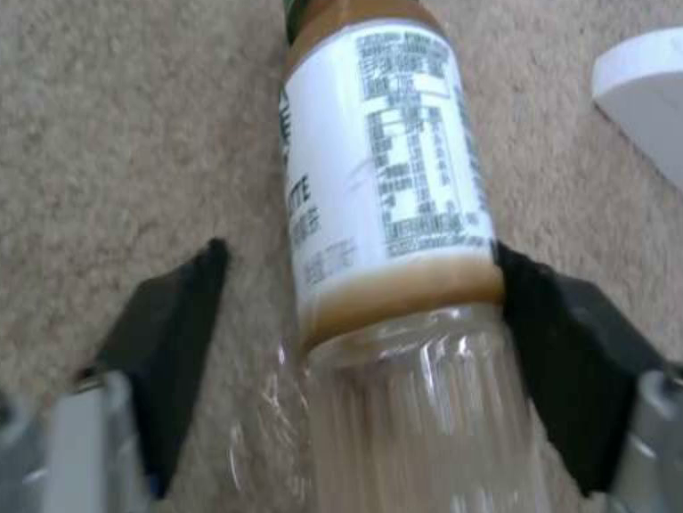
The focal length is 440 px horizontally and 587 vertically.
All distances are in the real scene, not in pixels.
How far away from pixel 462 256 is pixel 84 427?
77 millimetres

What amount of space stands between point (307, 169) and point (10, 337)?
77 millimetres

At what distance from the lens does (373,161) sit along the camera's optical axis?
0.323ft

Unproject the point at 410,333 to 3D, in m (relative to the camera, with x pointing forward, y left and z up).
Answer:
(0.095, -0.015, -0.013)

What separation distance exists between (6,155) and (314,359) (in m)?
0.087

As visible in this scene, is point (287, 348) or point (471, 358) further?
point (287, 348)

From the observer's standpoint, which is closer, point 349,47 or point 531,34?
point 349,47

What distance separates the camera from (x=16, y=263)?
0.334 feet

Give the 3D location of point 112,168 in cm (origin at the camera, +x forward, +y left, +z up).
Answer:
(11.7, 6.3, 1.8)

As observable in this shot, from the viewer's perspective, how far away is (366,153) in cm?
9.9

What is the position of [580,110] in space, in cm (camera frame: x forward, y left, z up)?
(21.4, -11.5, 5.3)

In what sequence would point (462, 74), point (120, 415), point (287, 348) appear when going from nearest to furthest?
point (120, 415) → point (287, 348) → point (462, 74)

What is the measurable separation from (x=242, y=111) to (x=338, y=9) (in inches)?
1.77

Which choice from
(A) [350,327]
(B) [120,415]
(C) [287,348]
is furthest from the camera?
(C) [287,348]

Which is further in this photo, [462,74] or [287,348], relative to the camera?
[462,74]

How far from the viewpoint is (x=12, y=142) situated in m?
0.108

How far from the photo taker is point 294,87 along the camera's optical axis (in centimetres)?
10.9

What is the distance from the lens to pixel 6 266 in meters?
0.101

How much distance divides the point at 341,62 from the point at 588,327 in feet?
0.224

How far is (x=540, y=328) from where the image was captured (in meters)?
0.101

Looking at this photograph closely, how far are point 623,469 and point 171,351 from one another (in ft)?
0.289

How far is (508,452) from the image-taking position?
0.321 ft

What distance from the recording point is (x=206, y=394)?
0.382 ft
